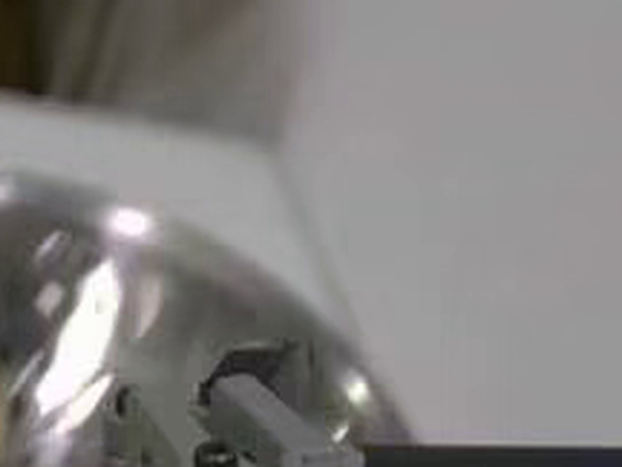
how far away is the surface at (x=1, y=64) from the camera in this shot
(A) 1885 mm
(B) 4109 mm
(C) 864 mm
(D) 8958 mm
(A)
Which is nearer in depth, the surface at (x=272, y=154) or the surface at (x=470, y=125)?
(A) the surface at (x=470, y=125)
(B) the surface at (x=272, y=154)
(A)
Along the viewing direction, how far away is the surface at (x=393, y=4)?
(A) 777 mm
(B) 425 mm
(A)
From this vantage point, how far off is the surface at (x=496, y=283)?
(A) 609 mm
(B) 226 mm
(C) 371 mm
(A)
